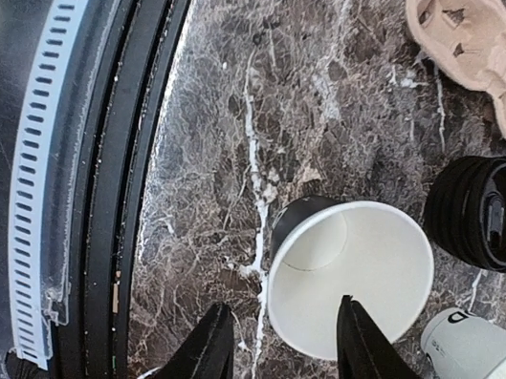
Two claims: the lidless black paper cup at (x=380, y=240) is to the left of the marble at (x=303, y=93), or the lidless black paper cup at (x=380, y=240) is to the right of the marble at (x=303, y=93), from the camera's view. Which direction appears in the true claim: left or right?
right
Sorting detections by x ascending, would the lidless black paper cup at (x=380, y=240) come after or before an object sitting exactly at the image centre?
after
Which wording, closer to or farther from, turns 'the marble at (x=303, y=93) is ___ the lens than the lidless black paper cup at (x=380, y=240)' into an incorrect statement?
closer to
